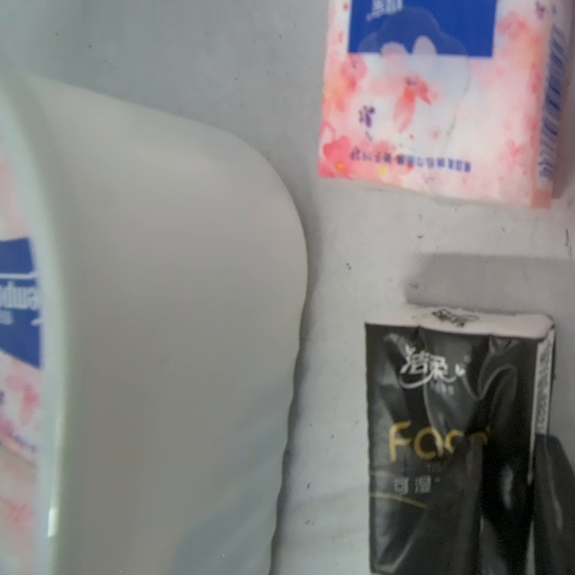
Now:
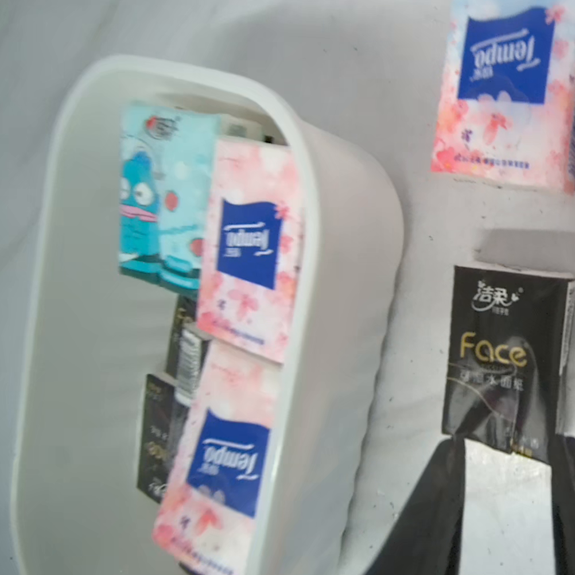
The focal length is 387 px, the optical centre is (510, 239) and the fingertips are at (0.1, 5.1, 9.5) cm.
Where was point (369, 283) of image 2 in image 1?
[254, 339]
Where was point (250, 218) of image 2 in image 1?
[18, 264]
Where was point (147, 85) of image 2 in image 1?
out of view
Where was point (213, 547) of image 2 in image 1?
out of view
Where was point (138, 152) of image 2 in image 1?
out of view
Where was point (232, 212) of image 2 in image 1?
out of view
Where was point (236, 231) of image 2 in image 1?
[3, 284]
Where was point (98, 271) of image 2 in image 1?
out of view
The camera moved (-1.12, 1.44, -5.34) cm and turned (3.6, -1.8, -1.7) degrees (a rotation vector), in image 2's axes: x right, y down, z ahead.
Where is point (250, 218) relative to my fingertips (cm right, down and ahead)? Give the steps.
Match in image 1: (18, 264)
Lens distortion: small
Without the rotation = (18, 264) rotated by (-3.6, 1.8, 1.7) degrees = (46, 273)
Disparity in x = 46 - 250 = -204 px
Pixels from centre = 46 - 510 = -464 px
Depth = (focal length * move right - pixels from centre * move ahead) / disparity = (387 * (-1.12) - (-464) * (-5.34)) / (-204) = (-433.44 - 2477.76) / (-204) = -2911.2 / (-204) = 14.3 cm
Right of the camera = (x - centre x) * depth / focal length = (250 - 510) * 14.3 / 387 = -9.6 cm
Down from the camera = (y - centre y) * depth / focal length = (218 - 239) * 14.3 / 387 = -0.8 cm
Offset = (right, down, depth) - fingertips = (-9.6, -0.8, 14.3) - (0.1, 5.1, 9.5) = (-9.7, -5.9, 4.8) cm
Between the fingers? no
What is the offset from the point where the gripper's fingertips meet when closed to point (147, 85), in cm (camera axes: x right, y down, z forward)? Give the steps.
Match in image 1: out of view, so can't triangulate
Estimated depth: about 16.0 cm
Right of the camera: about -15.1 cm
Down from the camera: about -6.0 cm
Offset = (right, down, depth) - fingertips = (-15.1, -6.0, 16.0) - (0.1, 5.1, 9.5) = (-15.2, -11.1, 6.5) cm
Between the fingers? no
